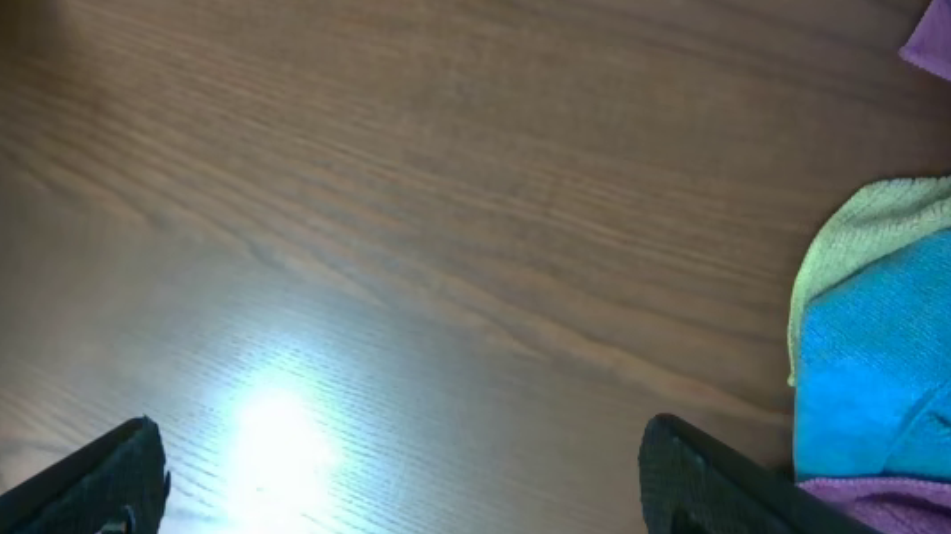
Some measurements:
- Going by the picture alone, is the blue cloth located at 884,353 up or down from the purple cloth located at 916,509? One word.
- up
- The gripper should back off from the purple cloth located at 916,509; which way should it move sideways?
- left
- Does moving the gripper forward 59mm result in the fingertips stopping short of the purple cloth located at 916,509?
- yes
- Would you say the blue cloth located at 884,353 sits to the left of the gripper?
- no
